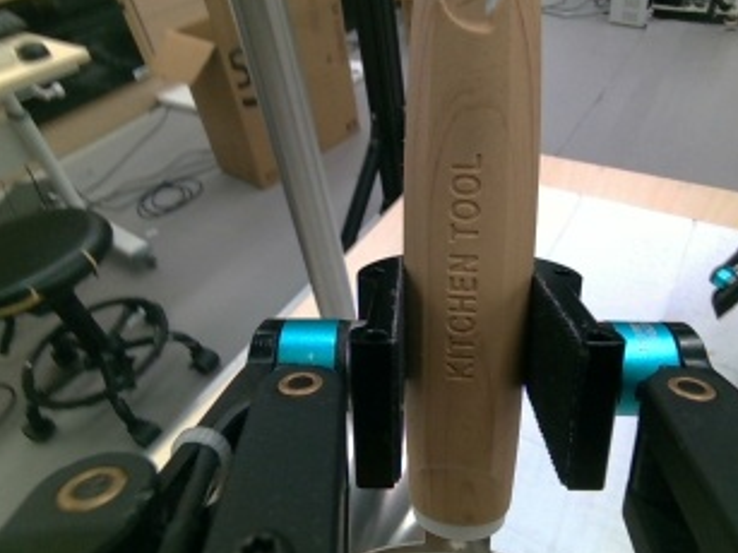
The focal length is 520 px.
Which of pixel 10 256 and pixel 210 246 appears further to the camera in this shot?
pixel 210 246

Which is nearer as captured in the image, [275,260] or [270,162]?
[275,260]

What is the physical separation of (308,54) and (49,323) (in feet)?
3.910

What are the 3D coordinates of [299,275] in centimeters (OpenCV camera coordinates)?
(-20.0, -0.4, 154.8)

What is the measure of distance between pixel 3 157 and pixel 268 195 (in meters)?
0.786

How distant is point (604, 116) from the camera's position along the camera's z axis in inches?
77.73

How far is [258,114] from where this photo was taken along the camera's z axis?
70.43 inches

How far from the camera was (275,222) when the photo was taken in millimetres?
1766

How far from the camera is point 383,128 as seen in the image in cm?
141.9

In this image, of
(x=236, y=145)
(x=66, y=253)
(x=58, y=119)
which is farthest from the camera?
(x=58, y=119)

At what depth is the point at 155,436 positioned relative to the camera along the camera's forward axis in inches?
47.29

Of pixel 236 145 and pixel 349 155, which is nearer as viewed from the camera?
pixel 236 145

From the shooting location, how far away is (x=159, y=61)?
175.4cm

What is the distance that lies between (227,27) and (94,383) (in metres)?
1.068

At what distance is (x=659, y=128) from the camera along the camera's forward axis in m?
1.856

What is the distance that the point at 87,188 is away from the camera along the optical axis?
2.118 metres

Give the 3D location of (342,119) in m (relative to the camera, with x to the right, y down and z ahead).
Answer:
(-0.101, -0.626, 2.080)

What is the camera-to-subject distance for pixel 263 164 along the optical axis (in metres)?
1.882

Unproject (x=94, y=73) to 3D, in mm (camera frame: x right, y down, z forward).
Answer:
(-1194, -891, 2365)

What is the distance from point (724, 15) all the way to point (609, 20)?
55.7 cm

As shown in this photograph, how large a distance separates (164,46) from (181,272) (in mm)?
747

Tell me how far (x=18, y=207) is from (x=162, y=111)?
865mm

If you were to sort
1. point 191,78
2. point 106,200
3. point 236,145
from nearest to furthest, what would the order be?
point 191,78 → point 236,145 → point 106,200
